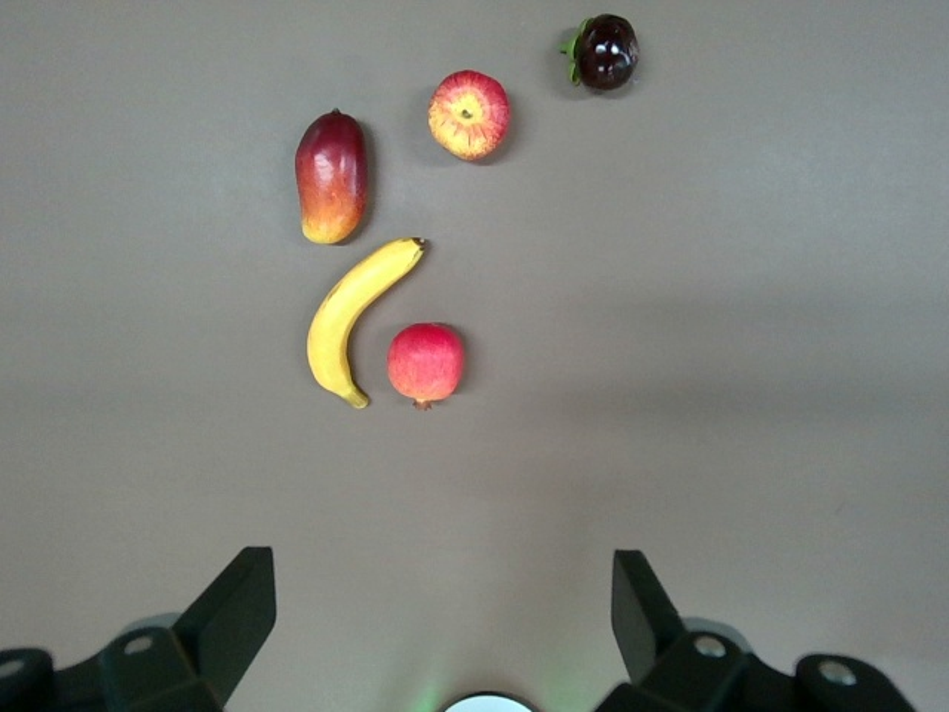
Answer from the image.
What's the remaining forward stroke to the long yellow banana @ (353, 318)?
0.426 meters more.

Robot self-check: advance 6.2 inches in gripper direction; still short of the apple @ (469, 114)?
Yep

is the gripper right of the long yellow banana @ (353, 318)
Yep

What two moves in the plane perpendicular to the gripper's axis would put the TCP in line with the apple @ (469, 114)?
It's 0.001 meters right and 0.249 meters up in the gripper's frame.

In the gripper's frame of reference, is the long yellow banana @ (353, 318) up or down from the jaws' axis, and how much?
You'd move 0.070 meters up.

